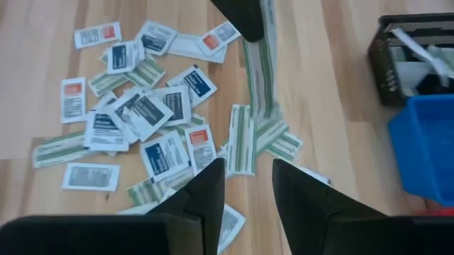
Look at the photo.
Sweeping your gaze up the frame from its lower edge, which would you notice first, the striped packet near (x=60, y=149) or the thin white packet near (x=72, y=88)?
the striped packet
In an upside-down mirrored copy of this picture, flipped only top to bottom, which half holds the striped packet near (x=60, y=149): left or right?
left
